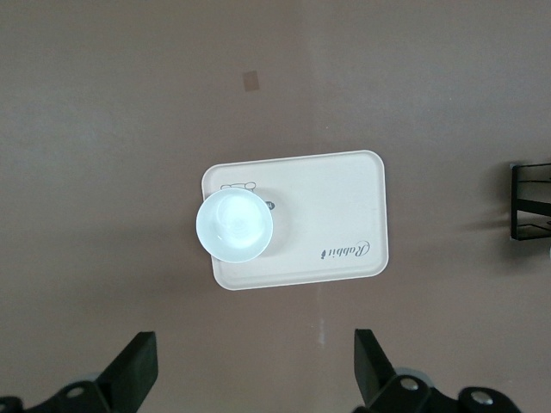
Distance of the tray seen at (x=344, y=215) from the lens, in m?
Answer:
approx. 0.575 meters
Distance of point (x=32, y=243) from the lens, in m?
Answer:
approx. 0.575 meters
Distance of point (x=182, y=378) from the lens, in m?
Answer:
approx. 0.619 meters
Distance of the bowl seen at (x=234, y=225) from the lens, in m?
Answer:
approx. 0.560 meters
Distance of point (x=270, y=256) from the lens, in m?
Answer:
approx. 0.585 meters
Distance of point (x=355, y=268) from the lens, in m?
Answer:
approx. 0.589 meters
